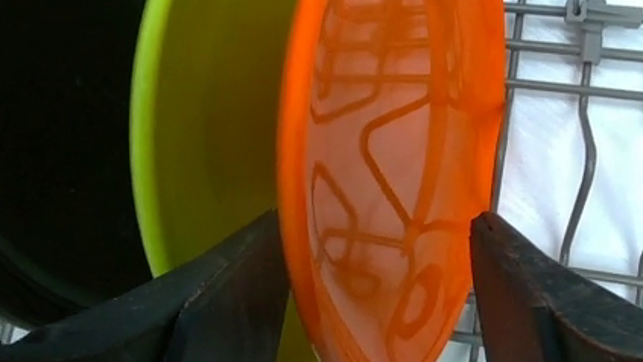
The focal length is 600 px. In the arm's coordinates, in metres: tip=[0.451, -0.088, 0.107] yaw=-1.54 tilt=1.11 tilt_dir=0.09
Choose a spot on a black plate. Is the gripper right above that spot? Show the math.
Black plate: pixel (14, 92)
Going straight down, the gripper lands at: (374, 225)
Error right in the image ≈ -0.085 m
Error up in the image ≈ 0.031 m
Image right, in the arm's axes = (cos(yaw), sin(yaw)) = (cos(-1.54), sin(-1.54)) = (0.031, -1.000)
Image up, in the arm's axes = (-sin(yaw), cos(yaw)) = (1.000, 0.031)
Move = error right × image right + error up × image up = -0.085 × (0.031, -1.000) + 0.031 × (1.000, 0.031) = (0.028, 0.086) m
New position = tip + move = (0.451, -0.088) + (0.028, 0.086) = (0.479, -0.002) m
Distance to move = √(0.028² + 0.086²) = 0.090 m
Lined up (within 0.02 m)? 0.090 ≥ 0.02, so no
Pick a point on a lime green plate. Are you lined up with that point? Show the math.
Lime green plate: pixel (213, 46)
Going straight down, the gripper lands at: (374, 225)
Error right in the image ≈ -0.028 m
Error up in the image ≈ 0.034 m
Image right, in the arm's axes = (cos(yaw), sin(yaw)) = (cos(-1.54), sin(-1.54)) = (0.031, -1.000)
Image up, in the arm's axes = (-sin(yaw), cos(yaw)) = (1.000, 0.031)
Move = error right × image right + error up × image up = -0.028 × (0.031, -1.000) + 0.034 × (1.000, 0.031) = (0.033, 0.029) m
New position = tip + move = (0.451, -0.088) + (0.033, 0.029) = (0.484, -0.059) m
Distance to move = √(0.033² + 0.029²) = 0.044 m
Lined up (within 0.02 m)? 0.044 ≥ 0.02, so no
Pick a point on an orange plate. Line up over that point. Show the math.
Orange plate: pixel (394, 92)
Going straight down, the gripper lands at: (374, 225)
Error right in the image ≈ 0.006 m
Error up in the image ≈ 0.033 m
Image right, in the arm's axes = (cos(yaw), sin(yaw)) = (cos(-1.54), sin(-1.54)) = (0.031, -1.000)
Image up, in the arm's axes = (-sin(yaw), cos(yaw)) = (1.000, 0.031)
Move = error right × image right + error up × image up = 0.006 × (0.031, -1.000) + 0.033 × (1.000, 0.031) = (0.033, -0.005) m
New position = tip + move = (0.451, -0.088) + (0.033, -0.005) = (0.484, -0.093) m
Distance to move = √(0.033² + (-0.005)²) = 0.033 m
Lined up already (within 0.02 m)? 0.033 ≥ 0.02, so no
